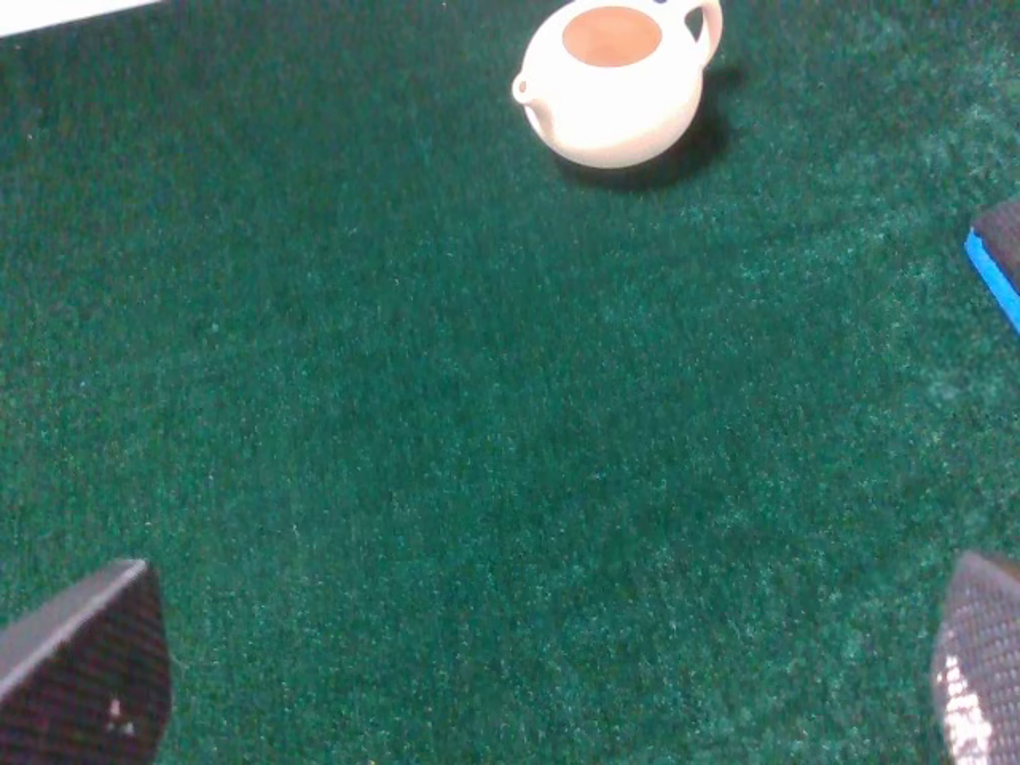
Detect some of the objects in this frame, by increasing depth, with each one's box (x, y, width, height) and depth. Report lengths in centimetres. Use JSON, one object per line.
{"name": "blue and black eraser", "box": [964, 198, 56, 134], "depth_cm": 42.8}
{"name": "white teapot", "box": [512, 0, 210, 169], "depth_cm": 44.8}

